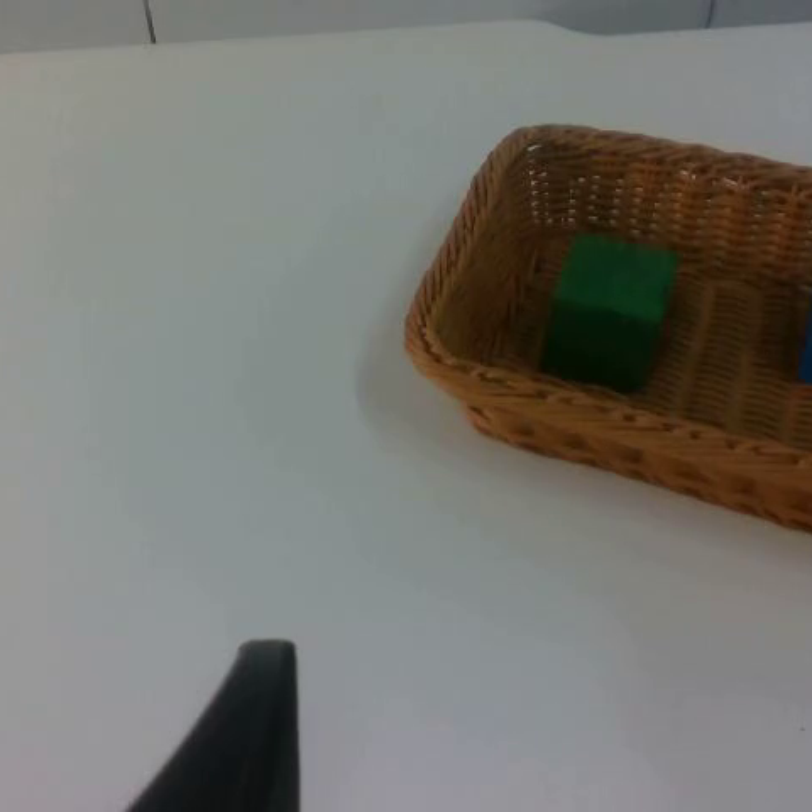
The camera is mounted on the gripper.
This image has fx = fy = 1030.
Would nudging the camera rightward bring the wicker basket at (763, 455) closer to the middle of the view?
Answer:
Yes.
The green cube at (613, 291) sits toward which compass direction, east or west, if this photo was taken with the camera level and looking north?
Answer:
East.
